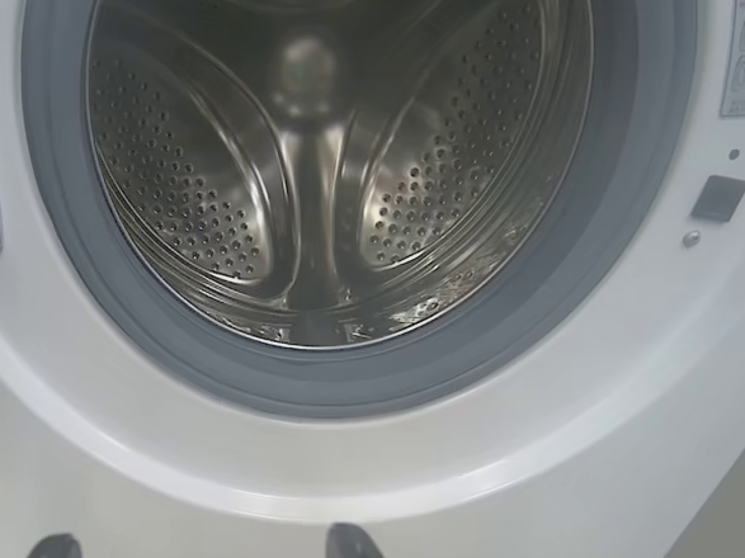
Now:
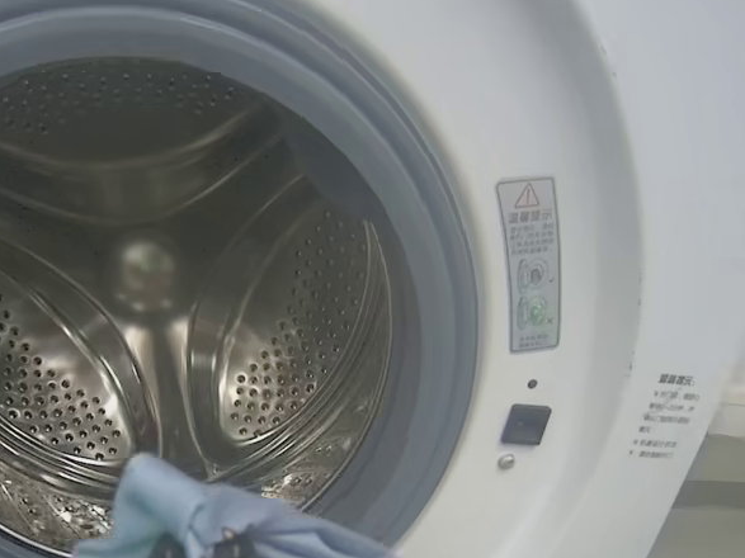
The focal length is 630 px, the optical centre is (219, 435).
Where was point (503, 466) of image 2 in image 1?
[687, 242]
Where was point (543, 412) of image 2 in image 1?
[739, 186]
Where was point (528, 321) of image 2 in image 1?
[743, 83]
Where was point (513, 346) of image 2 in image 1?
[722, 110]
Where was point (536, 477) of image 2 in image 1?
[717, 257]
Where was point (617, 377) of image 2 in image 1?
out of view
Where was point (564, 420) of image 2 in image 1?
out of view
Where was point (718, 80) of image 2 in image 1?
out of view
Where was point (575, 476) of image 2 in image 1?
out of view
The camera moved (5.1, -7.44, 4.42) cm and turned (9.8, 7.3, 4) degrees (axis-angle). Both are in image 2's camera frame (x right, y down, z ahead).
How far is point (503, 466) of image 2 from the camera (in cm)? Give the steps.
In image 1: (687, 242)
Lens distortion: too large to triangulate
Depth by eye ≈ 32.8 cm
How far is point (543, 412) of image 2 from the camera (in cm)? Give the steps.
In image 1: (739, 186)
Lens distortion: too large to triangulate
Depth by eye ≈ 31.5 cm
